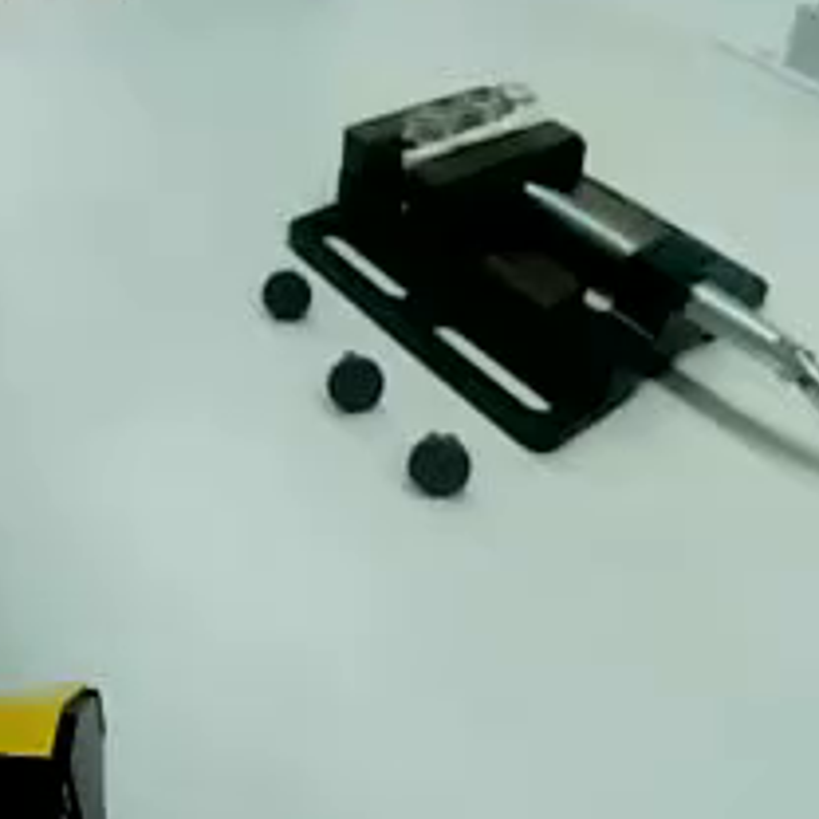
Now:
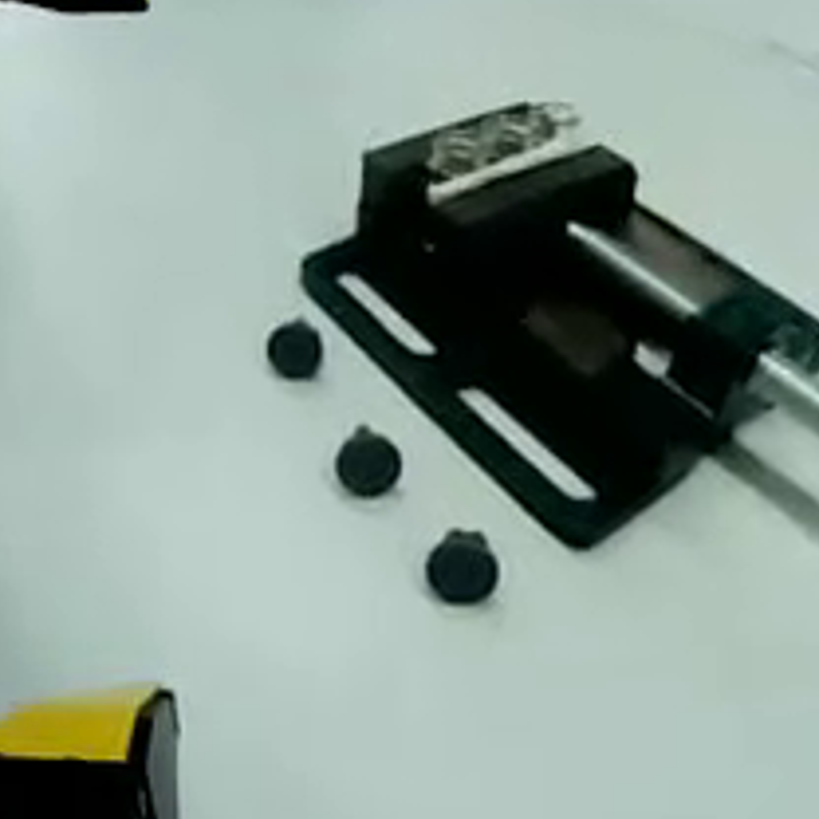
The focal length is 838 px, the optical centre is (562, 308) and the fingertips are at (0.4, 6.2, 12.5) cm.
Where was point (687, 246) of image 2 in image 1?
[629, 208]
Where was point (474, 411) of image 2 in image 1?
[446, 342]
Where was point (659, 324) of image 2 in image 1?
[605, 267]
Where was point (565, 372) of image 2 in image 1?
[524, 303]
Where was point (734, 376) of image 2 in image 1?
[671, 304]
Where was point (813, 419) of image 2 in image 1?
[741, 339]
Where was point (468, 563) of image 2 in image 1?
[444, 459]
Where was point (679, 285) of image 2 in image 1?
[621, 231]
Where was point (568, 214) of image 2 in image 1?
[526, 177]
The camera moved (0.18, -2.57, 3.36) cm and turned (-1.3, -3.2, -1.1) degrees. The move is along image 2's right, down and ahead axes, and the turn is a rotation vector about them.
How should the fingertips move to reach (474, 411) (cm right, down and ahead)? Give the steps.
Match in image 1: (446, 342)
Lens distortion: small
Corrected for the turn = (446, 342) rotated by (1.3, 3.2, 1.1) degrees = (493, 321)
Disparity in y = 321 - 411 = -90 px
Pixels from centre = 321 - 308 = 13 px
Depth = (focal length * move down - pixels from centre * move ahead) / disparity = (838 * (-2.57) - 13 * 3.36) / (-90) = (-2153.66 - 43.68) / (-90) = -2197.34 / (-90) = 24.4 cm
Right of the camera = (x - centre x) * depth / focal length = (474 - 562) * 24.4 / 838 = -2.6 cm
Down from the camera = (y - centre y) * depth / focal length = (411 - 308) * 24.4 / 838 = 3.0 cm
Offset = (right, down, depth) - fingertips = (-2.6, 3.0, 24.4) - (0.4, 6.2, 12.5) = (-3.0, -3.2, 11.9) cm
Would the fingertips close on that exact spot? no
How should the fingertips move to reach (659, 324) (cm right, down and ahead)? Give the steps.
Match in image 1: (605, 267)
Lens distortion: small
Corrected for the turn = (605, 267) rotated by (1.3, 3.2, 1.1) degrees = (653, 249)
Disparity in y = 249 - 324 = -75 px
Pixels from centre = 249 - 308 = -59 px
Depth = (focal length * move down - pixels from centre * move ahead) / disparity = (838 * (-2.57) - (-59) * 3.36) / (-75) = (-2153.66 - (-198.24)) / (-75) = -1955.42 / (-75) = 26.1 cm
Right of the camera = (x - centre x) * depth / focal length = (659 - 562) * 26.1 / 838 = 3.0 cm
Down from the camera = (y - centre y) * depth / focal length = (324 - 308) * 26.1 / 838 = 0.5 cm
Offset = (right, down, depth) - fingertips = (3.0, 0.5, 26.1) - (0.4, 6.2, 12.5) = (2.6, -5.7, 13.6) cm
Would the fingertips close on that exact spot? no
